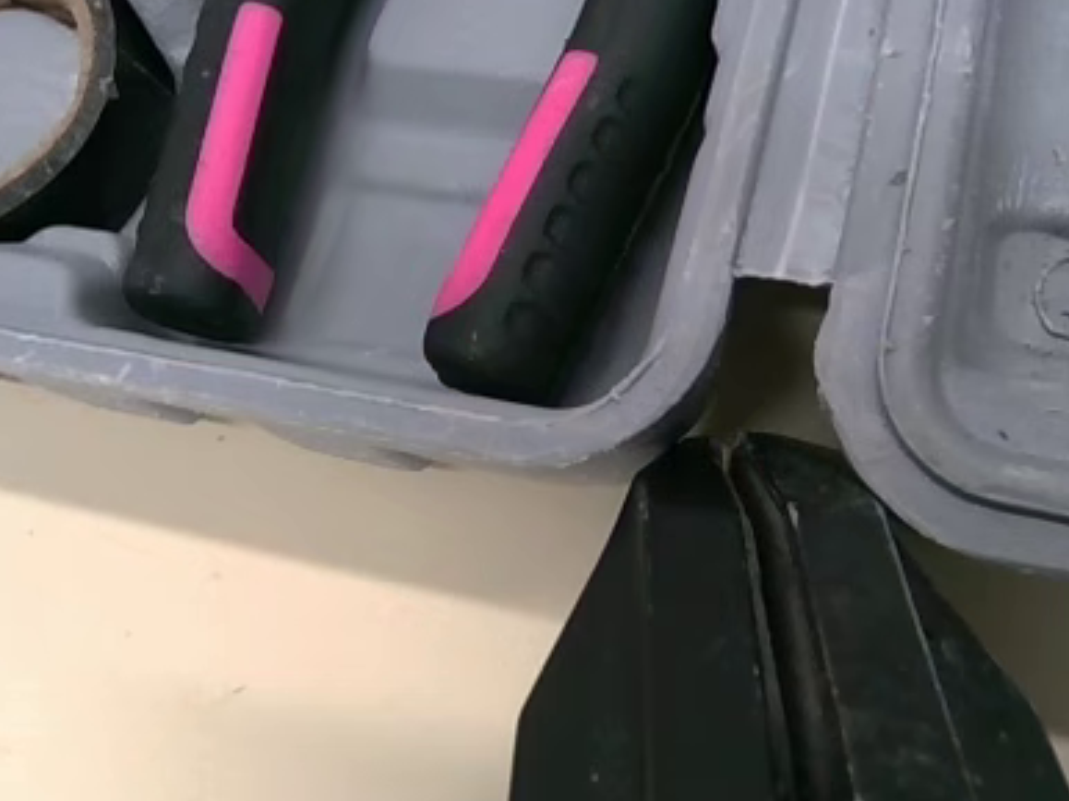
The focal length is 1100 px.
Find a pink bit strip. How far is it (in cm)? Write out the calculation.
Position in the image: (571, 76)
Opposite edges: (450, 312), (583, 54)
Span in the image = √((583 − 450)² + (312 − 54)²) = 290 px
Actual span ≈ 2.6 cm
Depth = focal length × actual span / span in the image = 1100 × 2.6 / 290 = 9.9 cm
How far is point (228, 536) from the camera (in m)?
0.114
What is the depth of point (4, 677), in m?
0.115
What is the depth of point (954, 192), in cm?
8.5
